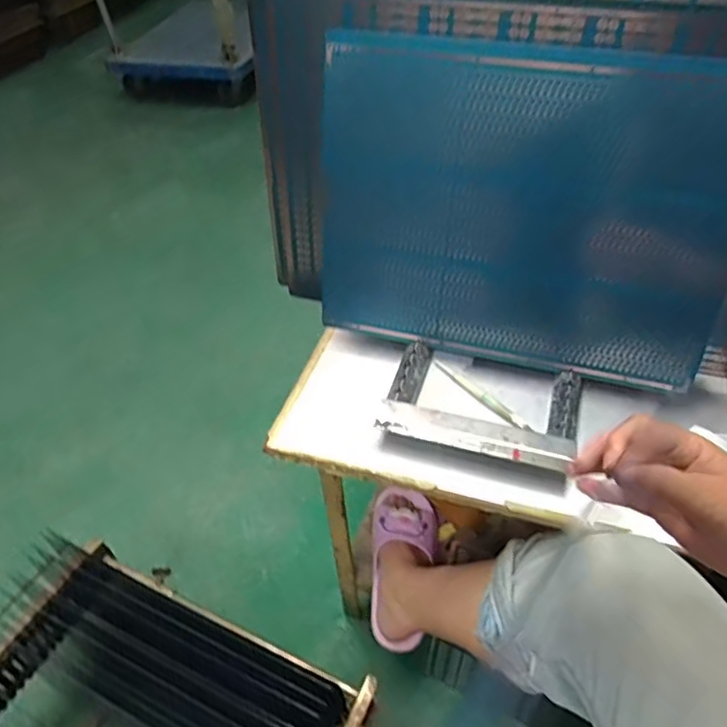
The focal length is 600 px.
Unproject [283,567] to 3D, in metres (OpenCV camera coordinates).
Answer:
(-0.145, 0.373, 1.099)

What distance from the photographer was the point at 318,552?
1.120 meters

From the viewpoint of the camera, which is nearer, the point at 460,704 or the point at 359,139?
the point at 359,139

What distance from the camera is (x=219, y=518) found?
3.826ft

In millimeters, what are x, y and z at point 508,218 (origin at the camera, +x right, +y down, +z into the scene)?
(149, -149, 604)

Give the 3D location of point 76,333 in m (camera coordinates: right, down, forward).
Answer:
(-0.751, -0.079, 1.594)

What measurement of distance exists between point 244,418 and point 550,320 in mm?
889

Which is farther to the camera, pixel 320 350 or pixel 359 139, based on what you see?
pixel 320 350

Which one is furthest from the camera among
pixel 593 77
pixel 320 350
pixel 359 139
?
pixel 320 350

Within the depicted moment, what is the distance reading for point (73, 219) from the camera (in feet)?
6.441

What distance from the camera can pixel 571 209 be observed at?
0.577m

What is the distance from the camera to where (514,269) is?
63.3cm

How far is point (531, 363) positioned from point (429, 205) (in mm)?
209

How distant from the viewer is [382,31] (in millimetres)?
540

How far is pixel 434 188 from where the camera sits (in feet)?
1.987

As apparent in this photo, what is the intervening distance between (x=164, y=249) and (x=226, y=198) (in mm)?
267

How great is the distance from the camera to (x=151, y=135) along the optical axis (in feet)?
7.402

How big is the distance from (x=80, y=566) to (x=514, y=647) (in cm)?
53.4

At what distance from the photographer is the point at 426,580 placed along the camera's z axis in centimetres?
74.9

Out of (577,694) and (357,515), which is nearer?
(577,694)

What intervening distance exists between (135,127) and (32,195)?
0.490 m

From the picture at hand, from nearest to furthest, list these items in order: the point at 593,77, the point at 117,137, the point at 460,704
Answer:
the point at 593,77 < the point at 460,704 < the point at 117,137

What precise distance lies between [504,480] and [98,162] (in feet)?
6.776
